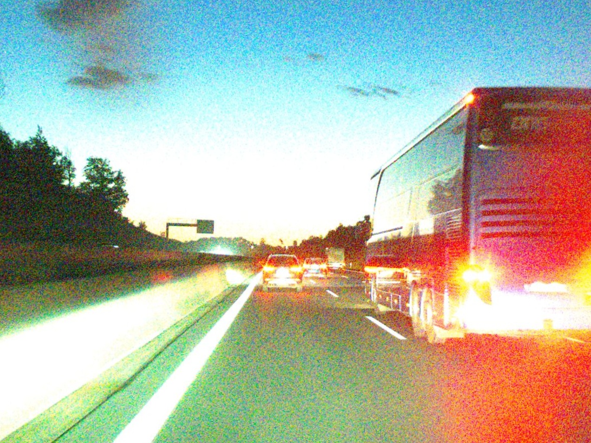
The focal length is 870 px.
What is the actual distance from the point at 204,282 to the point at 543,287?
775 inches

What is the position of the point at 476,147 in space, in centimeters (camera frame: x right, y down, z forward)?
(247, -96, 1202)

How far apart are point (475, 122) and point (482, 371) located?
348 cm

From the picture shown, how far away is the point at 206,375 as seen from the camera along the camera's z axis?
10.9 metres

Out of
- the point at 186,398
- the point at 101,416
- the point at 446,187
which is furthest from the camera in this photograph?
the point at 446,187

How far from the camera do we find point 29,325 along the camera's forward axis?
8.72 meters

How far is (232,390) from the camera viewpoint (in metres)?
9.77

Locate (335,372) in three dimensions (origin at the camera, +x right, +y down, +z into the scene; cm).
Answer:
(53, 191, 1160)

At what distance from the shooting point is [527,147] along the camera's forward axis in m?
12.0

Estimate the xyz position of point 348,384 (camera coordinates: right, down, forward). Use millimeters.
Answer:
(621, 1840, 10281)

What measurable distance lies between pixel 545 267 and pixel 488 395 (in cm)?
280

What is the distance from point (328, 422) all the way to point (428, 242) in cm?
864

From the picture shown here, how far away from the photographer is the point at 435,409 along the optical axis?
28.0 feet

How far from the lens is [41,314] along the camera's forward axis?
9.22m

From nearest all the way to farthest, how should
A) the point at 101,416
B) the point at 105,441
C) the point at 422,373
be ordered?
the point at 105,441
the point at 101,416
the point at 422,373

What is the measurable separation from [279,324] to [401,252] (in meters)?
3.20

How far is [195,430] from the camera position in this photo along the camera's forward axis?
747 centimetres

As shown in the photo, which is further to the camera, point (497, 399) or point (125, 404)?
point (497, 399)

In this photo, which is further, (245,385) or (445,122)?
(445,122)

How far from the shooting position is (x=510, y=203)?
39.3 ft

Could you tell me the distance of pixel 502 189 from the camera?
1194 cm

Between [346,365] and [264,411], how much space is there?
3754 mm

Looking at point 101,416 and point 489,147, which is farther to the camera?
point 489,147
